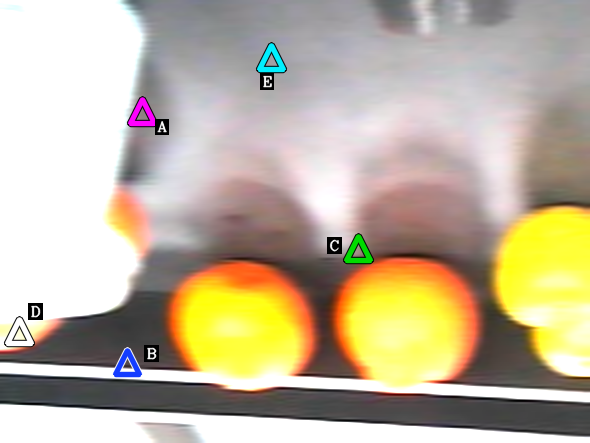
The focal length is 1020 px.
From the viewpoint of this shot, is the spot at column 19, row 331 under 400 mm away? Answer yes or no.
No
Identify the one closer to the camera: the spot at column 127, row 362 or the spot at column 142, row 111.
spot at column 142, row 111
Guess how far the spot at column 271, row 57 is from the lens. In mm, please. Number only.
567
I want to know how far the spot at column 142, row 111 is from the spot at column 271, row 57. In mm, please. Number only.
109
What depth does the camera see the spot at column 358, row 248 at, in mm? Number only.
764
